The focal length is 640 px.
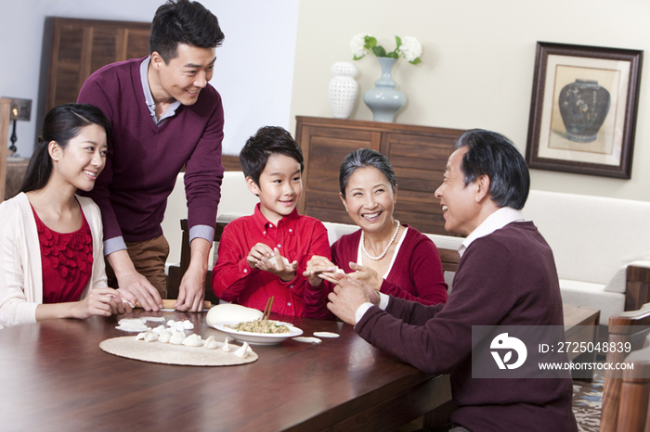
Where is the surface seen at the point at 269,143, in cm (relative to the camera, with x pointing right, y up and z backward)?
(-19, 25, -216)

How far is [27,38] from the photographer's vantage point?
763 cm

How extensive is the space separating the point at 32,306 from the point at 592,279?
12.8ft

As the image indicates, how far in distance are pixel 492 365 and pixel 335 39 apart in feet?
15.7

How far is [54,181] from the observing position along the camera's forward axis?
1894 millimetres

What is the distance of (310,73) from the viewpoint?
5906 mm

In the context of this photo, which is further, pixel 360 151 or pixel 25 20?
pixel 25 20

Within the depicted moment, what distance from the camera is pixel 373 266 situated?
229 cm

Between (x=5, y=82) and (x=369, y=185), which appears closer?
(x=369, y=185)

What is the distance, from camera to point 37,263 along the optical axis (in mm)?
1787

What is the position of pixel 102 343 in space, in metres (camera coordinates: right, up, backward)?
(-0.49, -0.28, -1.41)

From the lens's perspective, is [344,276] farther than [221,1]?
No

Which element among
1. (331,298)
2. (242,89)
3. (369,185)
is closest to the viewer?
(331,298)

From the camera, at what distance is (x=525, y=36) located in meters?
5.45

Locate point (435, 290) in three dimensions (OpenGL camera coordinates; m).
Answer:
(0.37, -0.25, -2.13)

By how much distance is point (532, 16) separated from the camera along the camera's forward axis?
5414mm

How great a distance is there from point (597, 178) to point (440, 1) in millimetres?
2035

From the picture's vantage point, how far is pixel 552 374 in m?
1.40

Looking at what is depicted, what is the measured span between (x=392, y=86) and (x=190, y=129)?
3.43m

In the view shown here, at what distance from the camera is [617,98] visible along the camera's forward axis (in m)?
5.29

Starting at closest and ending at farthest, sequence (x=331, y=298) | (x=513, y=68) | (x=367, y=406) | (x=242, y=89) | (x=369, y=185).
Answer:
(x=367, y=406) → (x=331, y=298) → (x=369, y=185) → (x=513, y=68) → (x=242, y=89)

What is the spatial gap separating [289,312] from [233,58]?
5.26m

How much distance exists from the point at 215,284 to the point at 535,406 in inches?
41.5
